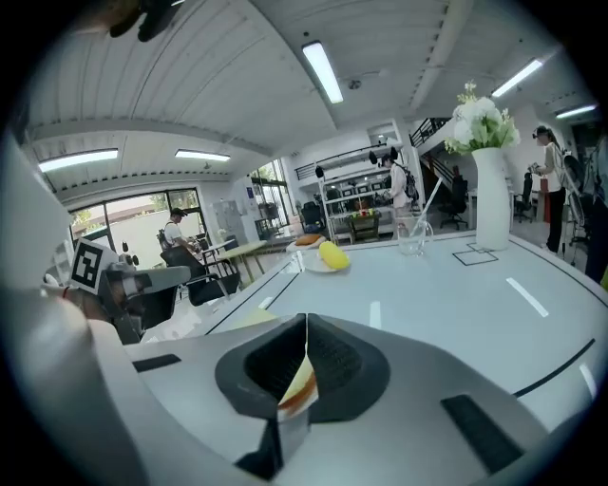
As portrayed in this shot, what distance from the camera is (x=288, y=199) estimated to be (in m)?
6.625

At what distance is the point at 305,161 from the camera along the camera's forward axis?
698.4 centimetres

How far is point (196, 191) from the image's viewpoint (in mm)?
3640

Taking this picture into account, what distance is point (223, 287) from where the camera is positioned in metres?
1.224

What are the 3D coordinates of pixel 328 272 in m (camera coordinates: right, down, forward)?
(0.056, 0.073, 0.358)

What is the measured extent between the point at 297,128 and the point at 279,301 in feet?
12.448

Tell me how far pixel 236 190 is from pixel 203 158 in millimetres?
1809

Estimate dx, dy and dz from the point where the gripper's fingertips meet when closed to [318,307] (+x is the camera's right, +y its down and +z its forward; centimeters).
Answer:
(2.9, 5.8, 13.4)

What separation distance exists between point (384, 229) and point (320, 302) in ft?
10.853

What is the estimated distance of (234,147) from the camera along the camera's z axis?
109.56 inches

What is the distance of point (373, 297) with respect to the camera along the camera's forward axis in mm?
224

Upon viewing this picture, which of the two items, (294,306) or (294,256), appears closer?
(294,306)

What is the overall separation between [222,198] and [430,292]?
16.950 feet

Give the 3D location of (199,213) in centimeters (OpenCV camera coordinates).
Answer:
(-330.5, -97.9, 383.3)

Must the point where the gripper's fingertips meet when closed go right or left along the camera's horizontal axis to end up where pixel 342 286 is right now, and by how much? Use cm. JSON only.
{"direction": "right", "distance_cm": 8.2}

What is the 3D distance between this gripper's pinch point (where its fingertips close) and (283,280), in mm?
293

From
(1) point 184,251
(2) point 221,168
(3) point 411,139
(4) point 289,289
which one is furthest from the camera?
(3) point 411,139

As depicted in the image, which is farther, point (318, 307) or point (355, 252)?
point (355, 252)

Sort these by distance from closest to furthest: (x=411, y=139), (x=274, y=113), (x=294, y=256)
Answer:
(x=294, y=256) < (x=274, y=113) < (x=411, y=139)

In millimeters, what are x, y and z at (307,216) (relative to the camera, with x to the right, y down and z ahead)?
(34, -733, 3770)

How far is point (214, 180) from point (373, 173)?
14.782ft

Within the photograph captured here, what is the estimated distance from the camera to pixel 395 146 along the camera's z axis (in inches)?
90.05

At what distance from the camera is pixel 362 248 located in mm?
457

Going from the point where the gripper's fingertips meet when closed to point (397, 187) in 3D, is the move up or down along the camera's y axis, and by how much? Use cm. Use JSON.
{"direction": "up", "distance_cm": 87.9}

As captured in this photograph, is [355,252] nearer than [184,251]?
Yes

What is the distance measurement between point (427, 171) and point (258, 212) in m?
7.269

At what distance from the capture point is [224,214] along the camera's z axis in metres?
3.912
